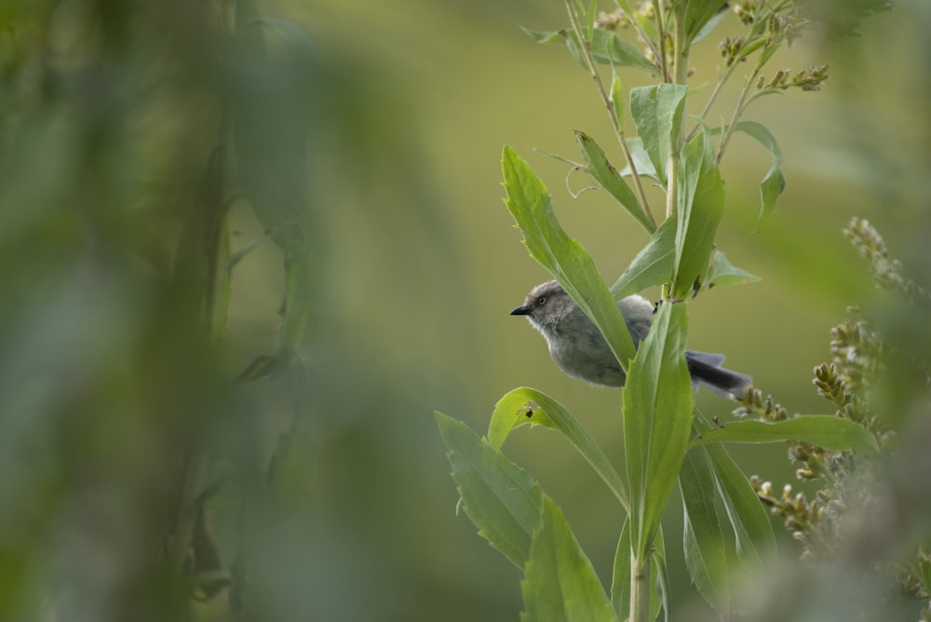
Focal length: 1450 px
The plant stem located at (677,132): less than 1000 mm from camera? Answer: yes
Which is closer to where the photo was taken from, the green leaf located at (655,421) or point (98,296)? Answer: point (98,296)
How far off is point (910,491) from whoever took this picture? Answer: about 391 mm
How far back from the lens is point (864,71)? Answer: about 440 mm
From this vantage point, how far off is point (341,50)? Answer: about 454 mm
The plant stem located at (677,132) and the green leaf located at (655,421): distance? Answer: about 126 mm
